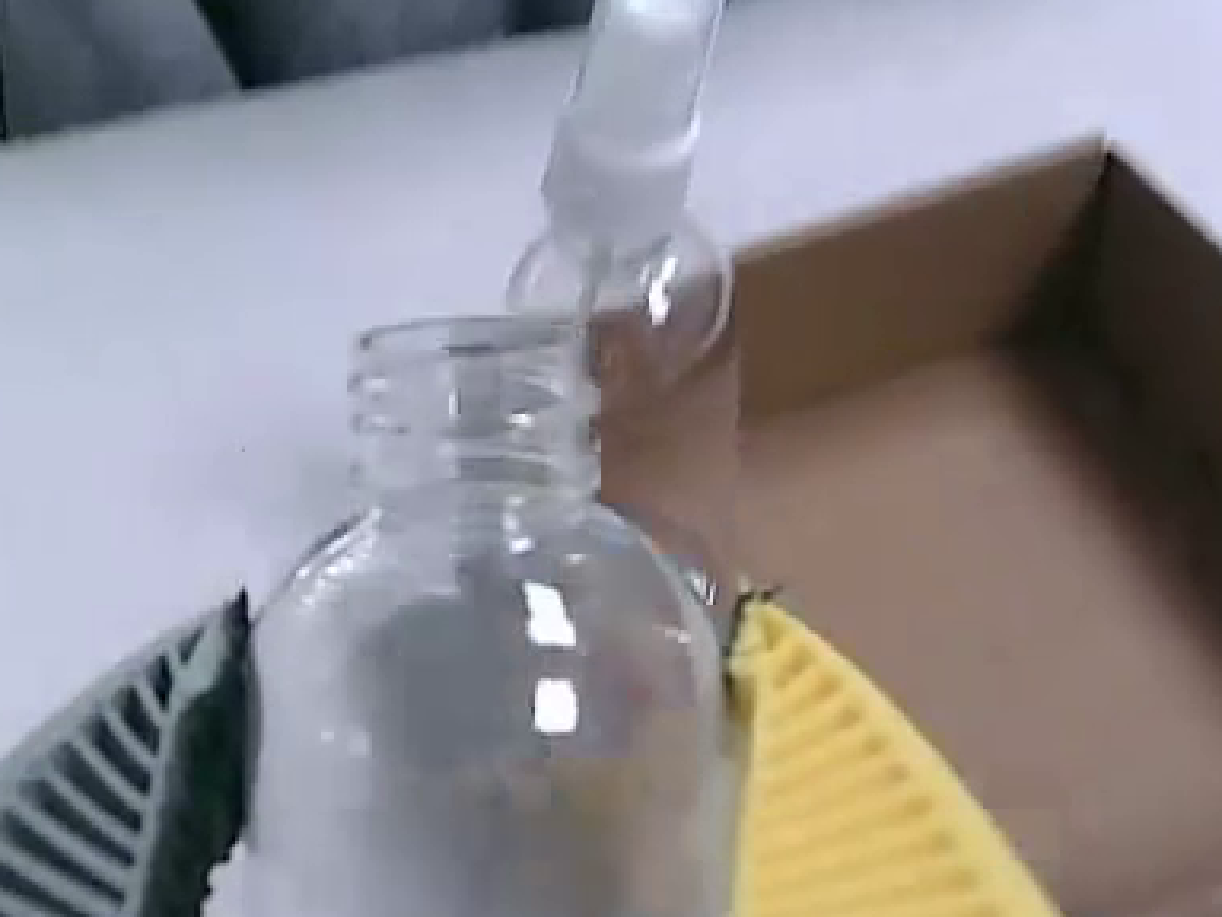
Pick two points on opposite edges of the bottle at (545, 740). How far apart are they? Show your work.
Actual span ≈ 3.9 cm
Endpoints: (259, 740), (727, 740)
Apparent span = 727 - 259 = 468 px
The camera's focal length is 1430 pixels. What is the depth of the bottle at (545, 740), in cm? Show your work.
Depth = focal length * actual span / apparent span = 1430 * 3.9 / 468 = 11.9 cm
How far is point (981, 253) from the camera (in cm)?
35.0
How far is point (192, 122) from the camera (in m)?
0.503
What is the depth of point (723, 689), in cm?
12.1
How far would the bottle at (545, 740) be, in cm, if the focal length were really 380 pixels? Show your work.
Depth = focal length * actual span / apparent span = 380 * 3.9 / 468 = 3.2 cm
